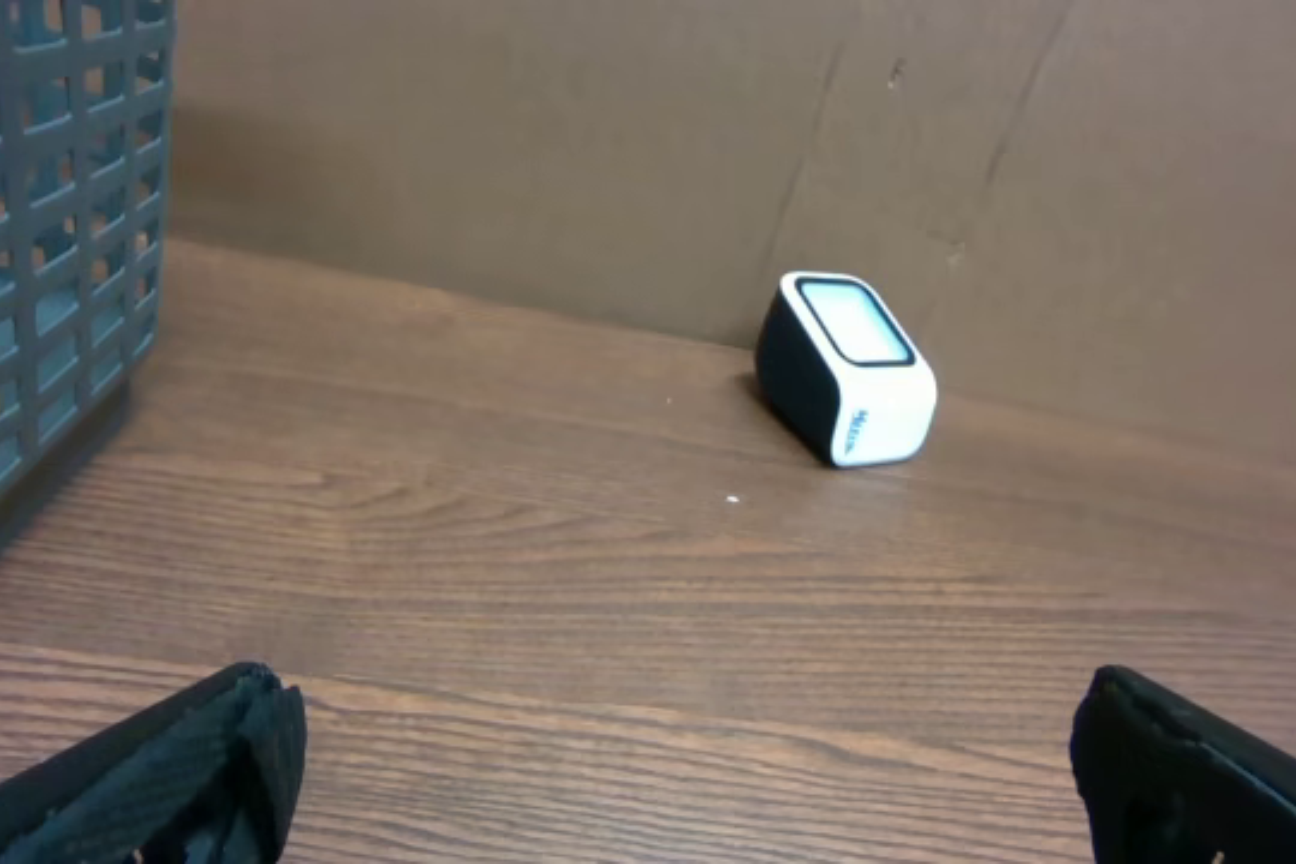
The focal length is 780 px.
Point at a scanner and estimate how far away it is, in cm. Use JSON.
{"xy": [846, 373], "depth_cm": 48.6}
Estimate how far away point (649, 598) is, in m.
0.361
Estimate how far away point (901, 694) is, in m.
0.346
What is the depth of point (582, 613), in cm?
34.3
